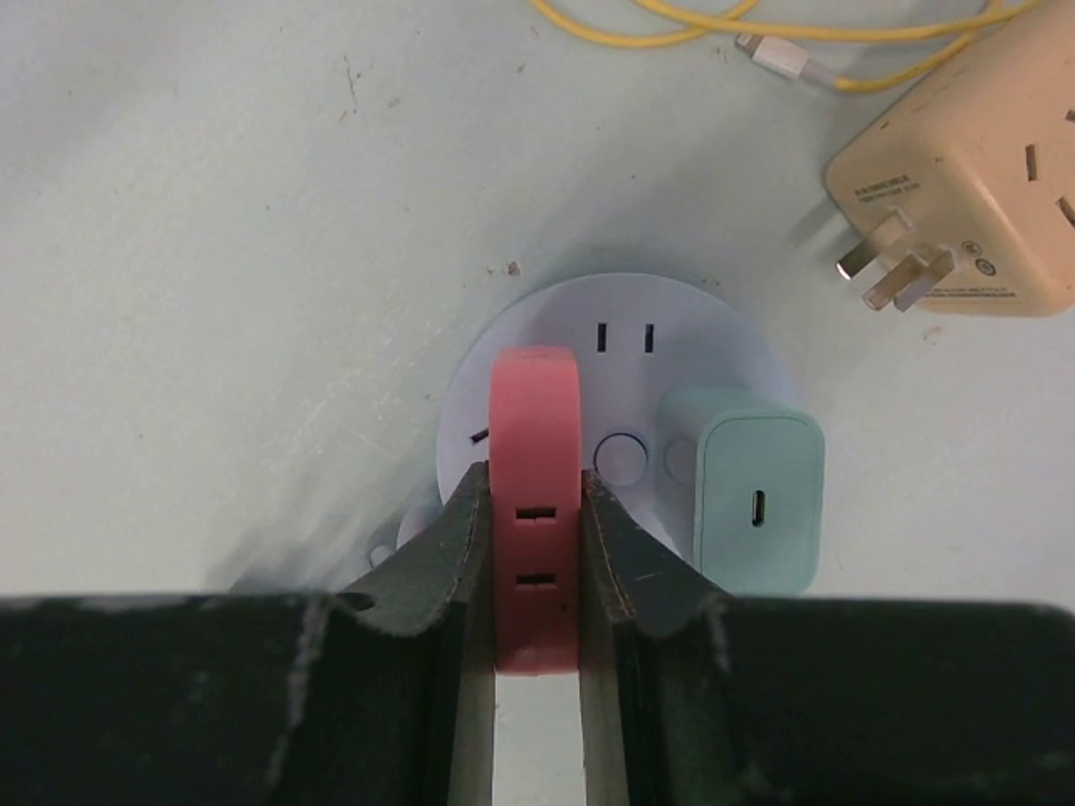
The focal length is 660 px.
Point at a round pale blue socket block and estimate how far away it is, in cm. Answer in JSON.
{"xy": [630, 309], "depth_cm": 17.4}
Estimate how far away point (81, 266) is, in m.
0.192
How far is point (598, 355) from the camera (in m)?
0.173
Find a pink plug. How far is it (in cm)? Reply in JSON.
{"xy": [534, 405], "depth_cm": 11.7}
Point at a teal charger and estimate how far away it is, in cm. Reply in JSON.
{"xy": [760, 494], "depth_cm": 13.9}
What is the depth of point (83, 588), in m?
0.208
